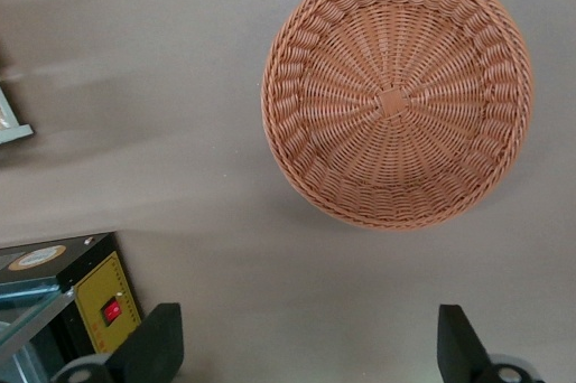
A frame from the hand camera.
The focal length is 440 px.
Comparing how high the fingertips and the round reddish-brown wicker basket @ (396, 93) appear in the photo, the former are lower.
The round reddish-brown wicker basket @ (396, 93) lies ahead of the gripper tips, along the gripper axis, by 36.2 centimeters.
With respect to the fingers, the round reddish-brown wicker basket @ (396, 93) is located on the right.
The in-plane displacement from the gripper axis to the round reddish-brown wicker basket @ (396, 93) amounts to 7.3 centimeters right and 8.5 centimeters up.
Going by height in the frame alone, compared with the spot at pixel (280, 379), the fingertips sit higher.
